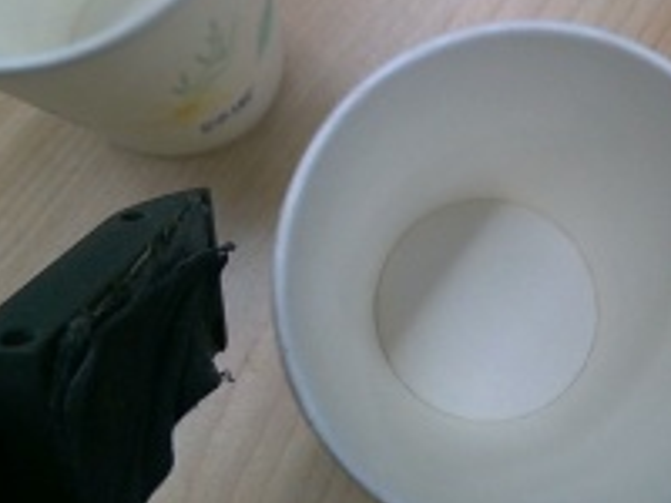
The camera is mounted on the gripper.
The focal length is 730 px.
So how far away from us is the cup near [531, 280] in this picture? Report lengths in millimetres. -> 172 millimetres
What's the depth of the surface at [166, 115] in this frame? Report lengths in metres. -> 0.151 metres
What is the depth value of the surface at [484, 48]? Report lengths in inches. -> 4.2 inches
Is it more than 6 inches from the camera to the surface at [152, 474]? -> no
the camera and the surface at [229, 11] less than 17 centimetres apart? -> yes
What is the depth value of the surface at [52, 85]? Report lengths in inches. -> 4.7 inches
